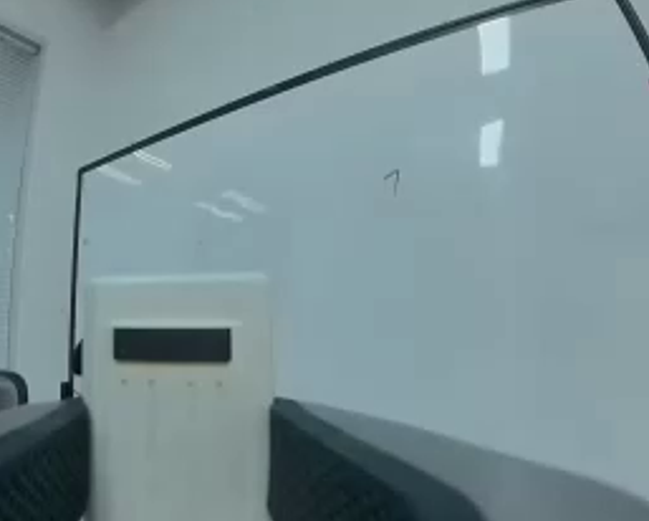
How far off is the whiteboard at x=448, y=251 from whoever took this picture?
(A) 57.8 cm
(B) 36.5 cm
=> (A) 57.8 cm
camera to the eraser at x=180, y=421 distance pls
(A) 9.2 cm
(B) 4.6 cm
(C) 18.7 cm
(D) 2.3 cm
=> (A) 9.2 cm
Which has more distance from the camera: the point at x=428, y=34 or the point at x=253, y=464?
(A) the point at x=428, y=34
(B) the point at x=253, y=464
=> (A) the point at x=428, y=34
